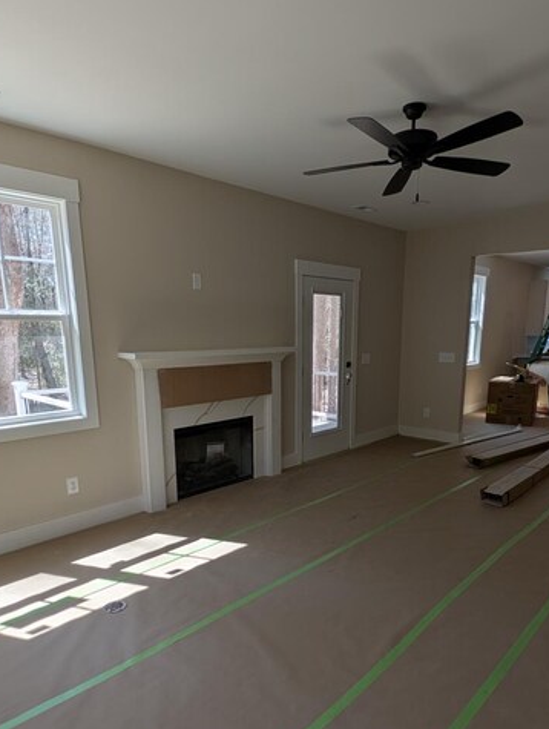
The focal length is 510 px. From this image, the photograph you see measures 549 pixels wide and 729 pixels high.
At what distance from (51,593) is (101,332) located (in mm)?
1880

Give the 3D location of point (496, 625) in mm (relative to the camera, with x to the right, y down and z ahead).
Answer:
(1187, 1399, 2482)

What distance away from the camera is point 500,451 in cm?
561

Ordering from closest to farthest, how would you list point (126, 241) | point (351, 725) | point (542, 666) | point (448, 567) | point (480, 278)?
1. point (351, 725)
2. point (542, 666)
3. point (448, 567)
4. point (126, 241)
5. point (480, 278)

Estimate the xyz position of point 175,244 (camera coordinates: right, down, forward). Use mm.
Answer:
(-794, -928, 4410)

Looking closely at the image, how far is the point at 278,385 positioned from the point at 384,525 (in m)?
1.86

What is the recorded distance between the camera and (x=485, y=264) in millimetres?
8479

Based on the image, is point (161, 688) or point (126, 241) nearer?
point (161, 688)

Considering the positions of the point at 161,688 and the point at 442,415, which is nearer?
the point at 161,688

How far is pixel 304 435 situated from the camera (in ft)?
18.6

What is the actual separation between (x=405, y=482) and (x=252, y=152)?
3.19 m

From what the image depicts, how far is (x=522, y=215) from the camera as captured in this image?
578cm

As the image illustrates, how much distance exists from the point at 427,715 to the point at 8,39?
342 centimetres

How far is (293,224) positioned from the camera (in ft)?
17.8

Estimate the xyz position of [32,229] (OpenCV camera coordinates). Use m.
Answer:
(-1.63, -0.87, 3.72)

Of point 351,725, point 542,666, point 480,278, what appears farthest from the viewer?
point 480,278

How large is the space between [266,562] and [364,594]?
72 cm

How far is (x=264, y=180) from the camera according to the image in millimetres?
4698

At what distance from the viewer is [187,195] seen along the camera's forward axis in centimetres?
451

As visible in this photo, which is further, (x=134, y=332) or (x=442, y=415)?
(x=442, y=415)

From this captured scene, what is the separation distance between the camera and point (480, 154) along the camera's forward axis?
12.8 ft

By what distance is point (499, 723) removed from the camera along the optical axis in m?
1.82

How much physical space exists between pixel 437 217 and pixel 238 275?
2.62m
